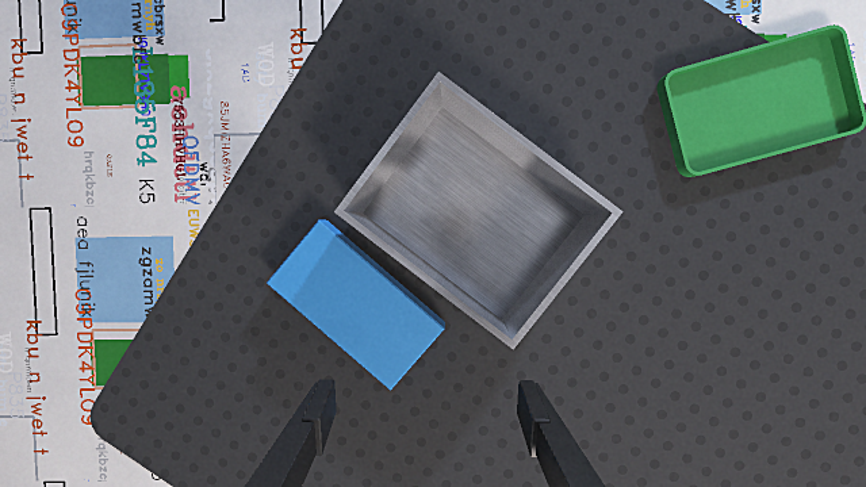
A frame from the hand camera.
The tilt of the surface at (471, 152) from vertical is 90°.
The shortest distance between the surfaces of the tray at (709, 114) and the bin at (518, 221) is 5.6 cm.
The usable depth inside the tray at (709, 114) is 0.8 cm.
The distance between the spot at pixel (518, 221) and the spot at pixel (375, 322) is 10.3 cm.
